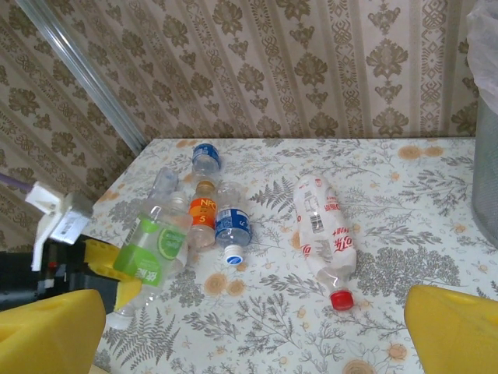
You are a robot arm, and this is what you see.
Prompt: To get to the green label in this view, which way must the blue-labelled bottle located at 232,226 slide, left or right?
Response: left

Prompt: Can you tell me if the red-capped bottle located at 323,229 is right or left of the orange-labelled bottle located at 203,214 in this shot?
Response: right

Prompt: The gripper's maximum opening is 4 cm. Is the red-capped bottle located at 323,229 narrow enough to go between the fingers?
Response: no

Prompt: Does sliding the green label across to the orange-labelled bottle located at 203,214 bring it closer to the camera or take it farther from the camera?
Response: farther

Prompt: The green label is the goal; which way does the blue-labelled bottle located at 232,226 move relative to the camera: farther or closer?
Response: closer

